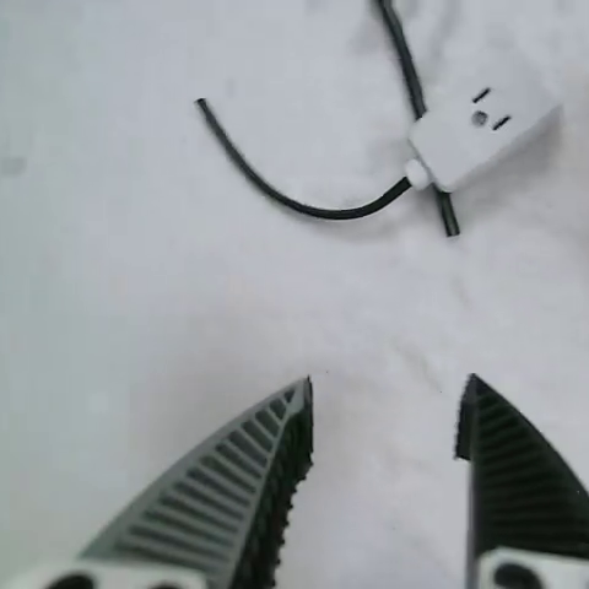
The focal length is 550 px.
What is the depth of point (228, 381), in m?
0.27
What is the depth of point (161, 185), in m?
0.27
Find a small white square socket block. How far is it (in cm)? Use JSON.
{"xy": [497, 109], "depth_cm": 18.7}
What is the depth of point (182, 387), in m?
0.28
